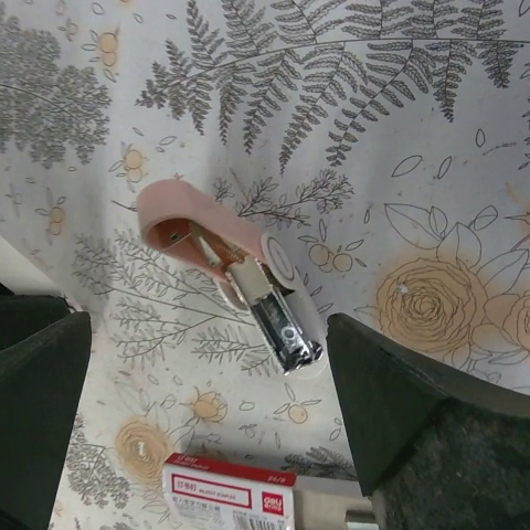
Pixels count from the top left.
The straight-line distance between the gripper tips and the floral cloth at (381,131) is 10.4cm.
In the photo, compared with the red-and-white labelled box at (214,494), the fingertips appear higher.
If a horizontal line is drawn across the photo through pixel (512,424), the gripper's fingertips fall above it.
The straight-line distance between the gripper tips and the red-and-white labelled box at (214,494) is 10.6cm.
